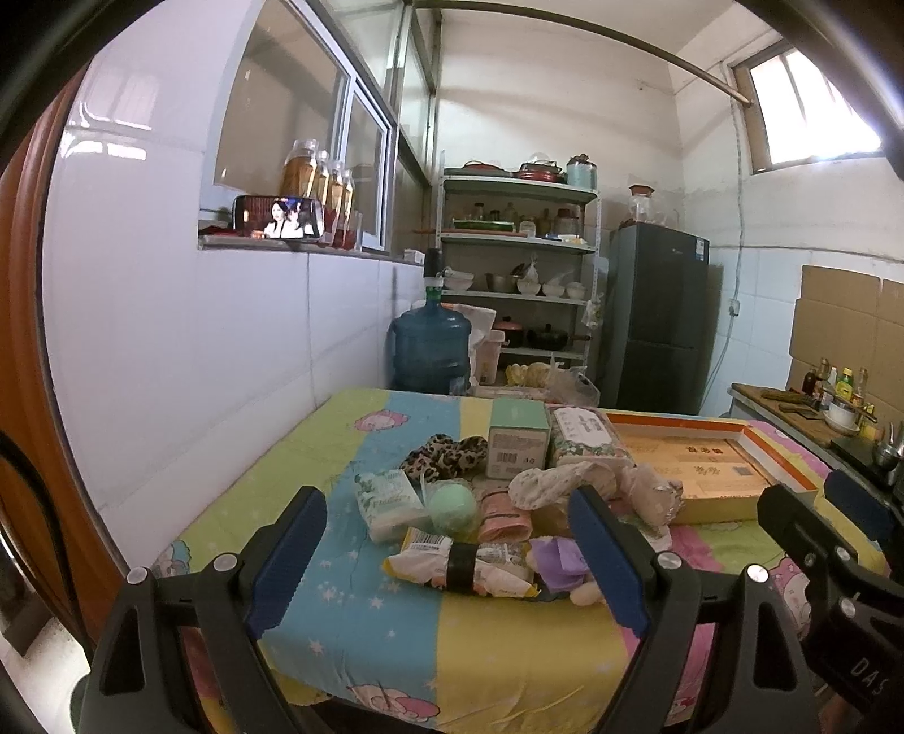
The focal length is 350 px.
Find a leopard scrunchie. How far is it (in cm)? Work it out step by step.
Position in the image: (444, 452)
Endpoints: (404, 458), (486, 458)
Apparent span = 486 - 404 = 82 px
True span ≈ 9.5 cm
Depth = focal length · true span / apparent span = 350 · 9.5 / 82 = 40.5 cm
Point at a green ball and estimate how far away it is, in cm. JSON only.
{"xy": [452, 508], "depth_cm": 27.1}
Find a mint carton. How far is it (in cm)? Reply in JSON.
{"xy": [518, 441], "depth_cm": 36.1}
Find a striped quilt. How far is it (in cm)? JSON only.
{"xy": [480, 638], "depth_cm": 18.9}
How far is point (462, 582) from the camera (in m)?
0.220
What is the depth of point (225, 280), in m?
0.314
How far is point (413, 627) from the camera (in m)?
0.197
